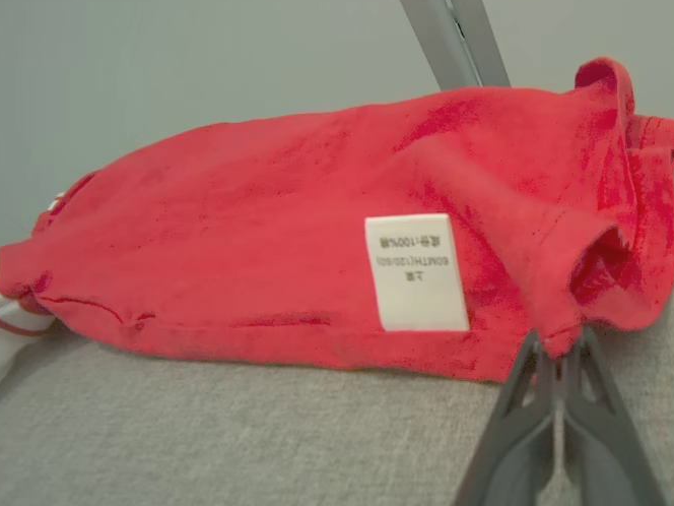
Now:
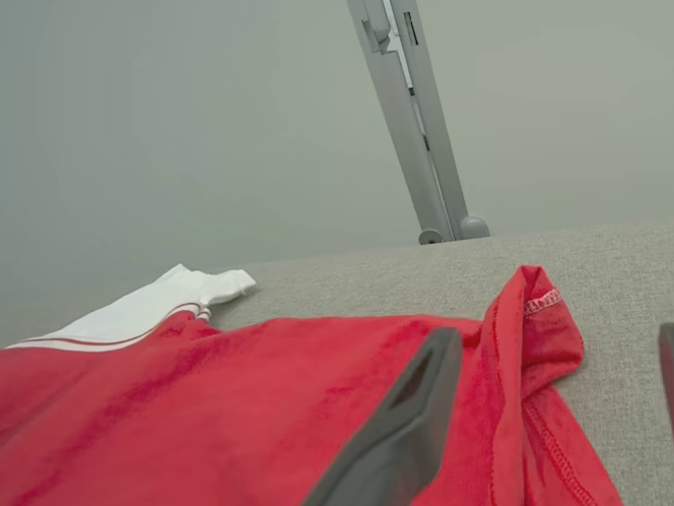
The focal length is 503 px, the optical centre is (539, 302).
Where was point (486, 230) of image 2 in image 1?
hidden
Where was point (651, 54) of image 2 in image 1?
out of view
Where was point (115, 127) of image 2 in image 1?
[88, 55]
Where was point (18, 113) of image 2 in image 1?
out of view
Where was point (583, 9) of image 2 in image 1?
out of view
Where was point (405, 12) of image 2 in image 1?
out of view
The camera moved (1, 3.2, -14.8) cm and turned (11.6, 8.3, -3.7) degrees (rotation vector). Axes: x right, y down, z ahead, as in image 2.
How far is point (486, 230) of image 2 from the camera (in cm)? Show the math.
Same point in image 1: hidden, so can't triangulate
Estimated depth ≈ 72.1 cm
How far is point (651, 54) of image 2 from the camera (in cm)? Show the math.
Same point in image 1: out of view, so can't triangulate
Estimated depth ≈ 57.5 cm
